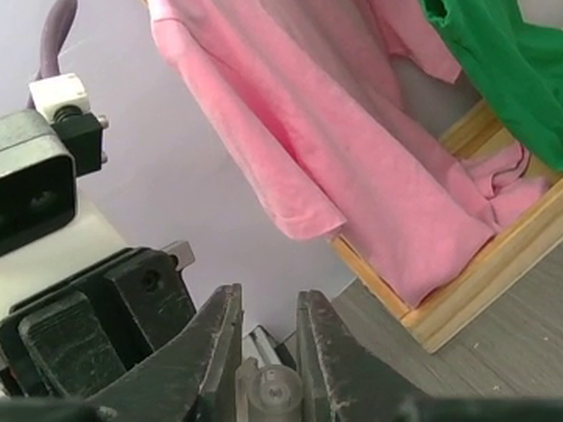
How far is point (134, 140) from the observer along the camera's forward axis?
28.00 inches

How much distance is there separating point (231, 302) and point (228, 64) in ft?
1.215

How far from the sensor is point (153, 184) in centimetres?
73.6

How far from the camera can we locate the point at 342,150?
1.747 feet

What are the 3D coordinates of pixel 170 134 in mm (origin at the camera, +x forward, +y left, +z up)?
(720, 130, 89)

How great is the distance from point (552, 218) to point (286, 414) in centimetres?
56.8

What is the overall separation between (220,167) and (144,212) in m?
0.108

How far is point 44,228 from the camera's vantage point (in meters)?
0.212

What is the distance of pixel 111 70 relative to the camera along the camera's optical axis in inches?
26.64

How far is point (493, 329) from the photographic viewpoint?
0.609 m

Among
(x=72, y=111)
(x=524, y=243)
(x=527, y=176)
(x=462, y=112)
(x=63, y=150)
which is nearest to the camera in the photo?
(x=63, y=150)

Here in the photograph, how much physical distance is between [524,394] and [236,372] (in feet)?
1.634

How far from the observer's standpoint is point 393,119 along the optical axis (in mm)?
680

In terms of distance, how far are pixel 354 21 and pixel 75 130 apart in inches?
19.50

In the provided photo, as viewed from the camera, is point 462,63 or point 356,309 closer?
point 462,63

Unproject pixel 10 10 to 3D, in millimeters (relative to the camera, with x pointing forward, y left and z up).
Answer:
(628, 278, 206)

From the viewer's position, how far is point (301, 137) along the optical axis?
0.503 metres

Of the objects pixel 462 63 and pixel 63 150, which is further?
pixel 462 63

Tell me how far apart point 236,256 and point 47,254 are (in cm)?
59.0

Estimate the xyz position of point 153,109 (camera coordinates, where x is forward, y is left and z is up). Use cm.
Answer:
(70.5, 14.7, 11.6)

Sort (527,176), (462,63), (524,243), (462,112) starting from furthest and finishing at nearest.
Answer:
(462,112) → (527,176) → (524,243) → (462,63)

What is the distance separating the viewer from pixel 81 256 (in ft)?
0.713

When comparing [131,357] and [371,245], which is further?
[371,245]
